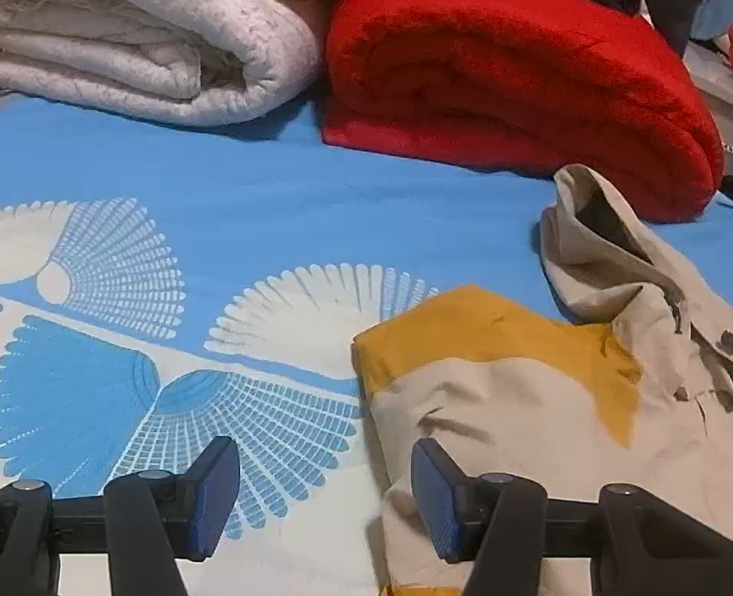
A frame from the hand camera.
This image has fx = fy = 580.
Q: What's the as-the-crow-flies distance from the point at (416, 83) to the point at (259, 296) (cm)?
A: 35.0cm.
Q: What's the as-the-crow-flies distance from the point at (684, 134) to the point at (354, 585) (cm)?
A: 66.7cm.
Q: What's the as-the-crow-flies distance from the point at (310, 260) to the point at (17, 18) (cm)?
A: 55.6cm.
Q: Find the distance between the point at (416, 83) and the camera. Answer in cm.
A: 66.8cm.
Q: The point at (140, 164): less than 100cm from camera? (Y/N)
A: Y.
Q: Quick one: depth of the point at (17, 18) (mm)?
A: 619mm.
